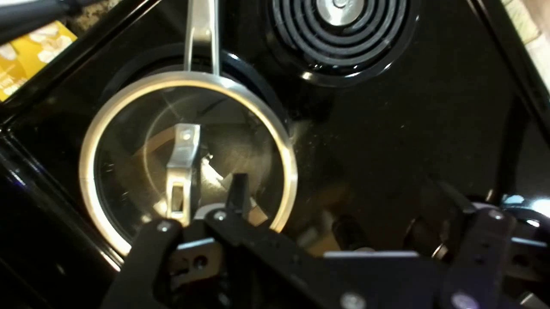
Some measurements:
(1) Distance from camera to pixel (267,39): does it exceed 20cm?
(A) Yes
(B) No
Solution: (A)
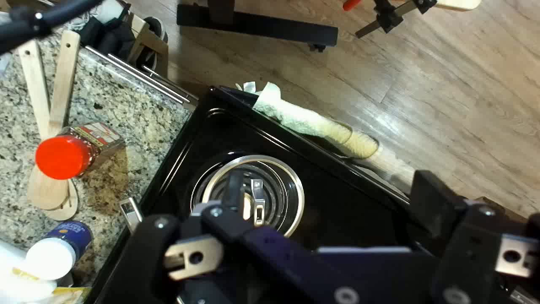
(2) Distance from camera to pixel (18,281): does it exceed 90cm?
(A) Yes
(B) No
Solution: (B)
